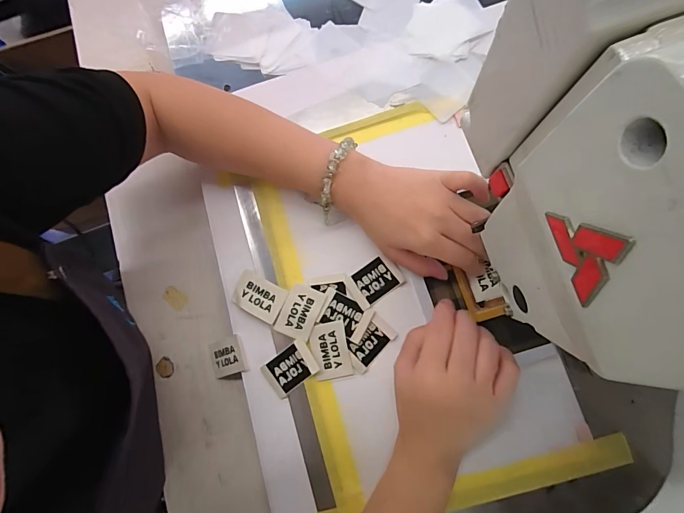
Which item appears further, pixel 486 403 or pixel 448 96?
pixel 448 96

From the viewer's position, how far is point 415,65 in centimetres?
37.3

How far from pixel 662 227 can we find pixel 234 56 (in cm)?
40.6

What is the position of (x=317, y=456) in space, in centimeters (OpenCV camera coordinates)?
(-2.2, 17.7, 32.3)

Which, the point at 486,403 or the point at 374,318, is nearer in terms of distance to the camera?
the point at 486,403

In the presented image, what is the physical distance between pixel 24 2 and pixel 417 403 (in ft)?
3.309

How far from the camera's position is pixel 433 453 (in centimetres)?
27.1

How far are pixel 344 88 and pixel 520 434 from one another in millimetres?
365

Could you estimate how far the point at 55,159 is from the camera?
24.0 cm

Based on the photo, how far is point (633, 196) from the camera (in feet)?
0.360

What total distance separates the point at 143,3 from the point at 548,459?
60.6 centimetres

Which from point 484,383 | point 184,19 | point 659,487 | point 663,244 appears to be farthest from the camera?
point 184,19

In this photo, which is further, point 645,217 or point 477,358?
point 477,358

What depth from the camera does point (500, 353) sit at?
0.268 meters

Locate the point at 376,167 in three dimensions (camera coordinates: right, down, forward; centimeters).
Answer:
(2.9, -7.6, 31.1)

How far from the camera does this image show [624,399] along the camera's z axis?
0.306 metres

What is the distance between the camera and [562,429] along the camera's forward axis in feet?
1.017

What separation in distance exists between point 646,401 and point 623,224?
284 mm

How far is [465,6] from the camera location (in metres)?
0.378

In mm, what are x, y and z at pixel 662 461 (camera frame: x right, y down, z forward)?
(261, 167, 296)

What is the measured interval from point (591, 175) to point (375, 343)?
0.240m

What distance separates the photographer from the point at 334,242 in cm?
35.3

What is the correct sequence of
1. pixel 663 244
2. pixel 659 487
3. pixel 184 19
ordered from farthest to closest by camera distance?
pixel 184 19 → pixel 659 487 → pixel 663 244
